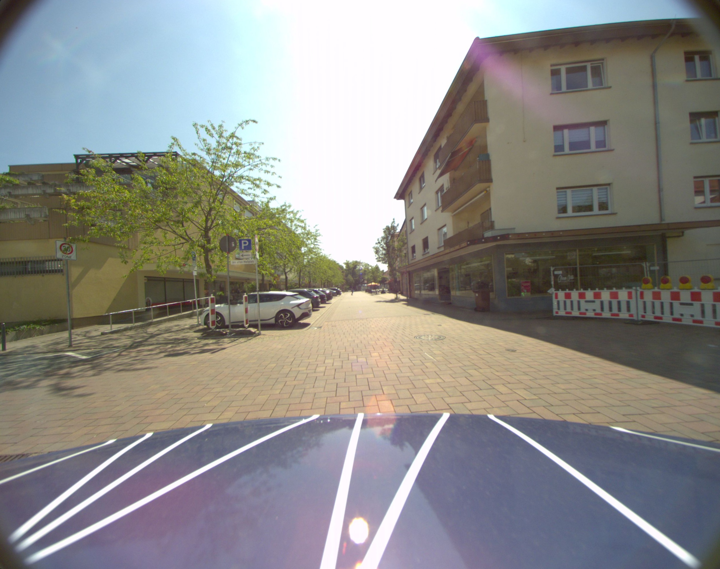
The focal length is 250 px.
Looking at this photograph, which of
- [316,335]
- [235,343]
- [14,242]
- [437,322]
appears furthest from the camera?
[14,242]

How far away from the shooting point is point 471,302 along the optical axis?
14345 millimetres

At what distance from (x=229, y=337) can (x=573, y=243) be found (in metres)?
14.7

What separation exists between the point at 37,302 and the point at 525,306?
22.5 meters

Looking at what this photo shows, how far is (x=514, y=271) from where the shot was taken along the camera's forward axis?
61.2 ft

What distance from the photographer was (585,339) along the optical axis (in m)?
6.47

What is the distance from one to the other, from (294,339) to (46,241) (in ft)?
42.9

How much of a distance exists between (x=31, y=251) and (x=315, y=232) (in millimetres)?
21753

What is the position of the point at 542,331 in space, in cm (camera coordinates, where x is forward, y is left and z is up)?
(791, -566, -136)

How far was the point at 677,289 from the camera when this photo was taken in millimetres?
11101

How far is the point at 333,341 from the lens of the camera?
7.99 m

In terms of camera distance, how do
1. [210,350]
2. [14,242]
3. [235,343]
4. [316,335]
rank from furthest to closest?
[14,242]
[316,335]
[235,343]
[210,350]

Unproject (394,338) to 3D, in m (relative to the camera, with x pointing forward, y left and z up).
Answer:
(7.73, -0.99, -1.57)

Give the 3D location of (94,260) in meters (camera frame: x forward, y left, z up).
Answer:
(12.86, 13.56, 1.36)

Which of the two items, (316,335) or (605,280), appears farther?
(605,280)

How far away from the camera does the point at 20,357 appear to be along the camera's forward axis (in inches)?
305

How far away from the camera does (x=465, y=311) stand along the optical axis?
13593 millimetres

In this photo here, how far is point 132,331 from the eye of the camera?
1155cm

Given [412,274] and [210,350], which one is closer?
[210,350]

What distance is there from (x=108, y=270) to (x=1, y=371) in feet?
29.5

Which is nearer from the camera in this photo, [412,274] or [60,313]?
[60,313]

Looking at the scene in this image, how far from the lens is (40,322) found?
36.5ft

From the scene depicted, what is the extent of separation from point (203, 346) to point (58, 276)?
10.0 m
